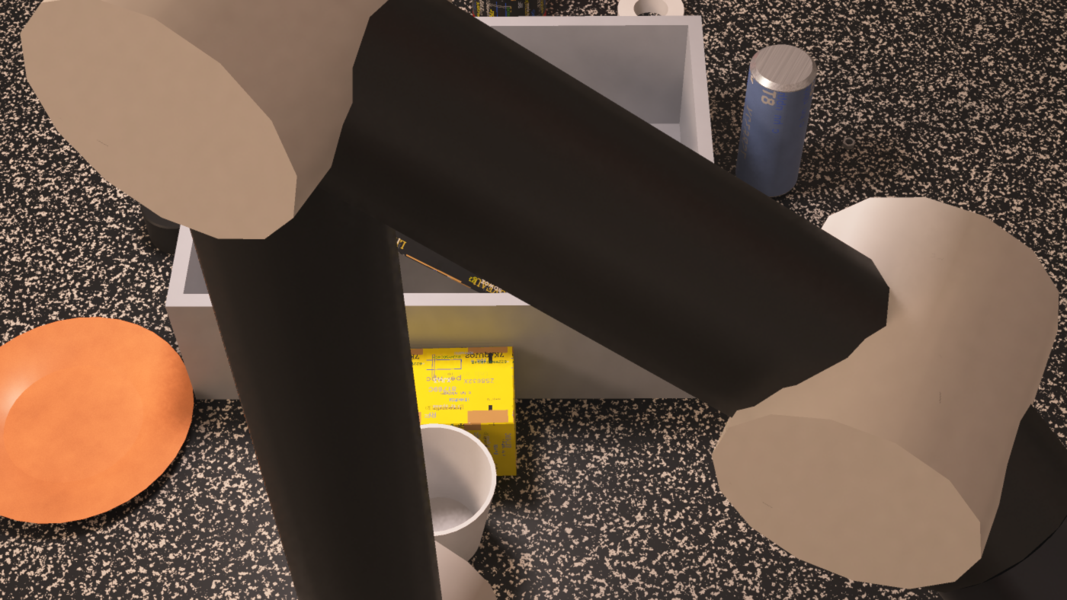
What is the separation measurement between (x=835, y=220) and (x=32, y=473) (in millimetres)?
744

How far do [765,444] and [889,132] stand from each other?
84.5 centimetres

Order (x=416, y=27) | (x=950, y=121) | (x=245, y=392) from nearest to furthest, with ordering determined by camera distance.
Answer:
(x=416, y=27)
(x=245, y=392)
(x=950, y=121)

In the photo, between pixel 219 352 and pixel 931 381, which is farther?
pixel 219 352

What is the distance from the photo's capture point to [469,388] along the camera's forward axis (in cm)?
111.4

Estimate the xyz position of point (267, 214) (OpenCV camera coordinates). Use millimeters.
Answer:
(-89, -29, 515)

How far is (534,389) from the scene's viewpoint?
118.5cm

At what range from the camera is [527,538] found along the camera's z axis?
112.2 centimetres

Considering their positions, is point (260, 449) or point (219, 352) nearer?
point (260, 449)

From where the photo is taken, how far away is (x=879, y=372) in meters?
0.553

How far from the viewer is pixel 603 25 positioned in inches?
50.15

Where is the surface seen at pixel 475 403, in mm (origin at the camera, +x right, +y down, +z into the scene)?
(-41, 74, 1106)

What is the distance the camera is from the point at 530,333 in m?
1.127

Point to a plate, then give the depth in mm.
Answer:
[87, 417], 1186 mm

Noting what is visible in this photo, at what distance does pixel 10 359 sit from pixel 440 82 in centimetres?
80.0

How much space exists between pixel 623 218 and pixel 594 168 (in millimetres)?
20

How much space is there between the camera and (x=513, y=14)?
1.406 meters

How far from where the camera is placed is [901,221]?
1.965 feet
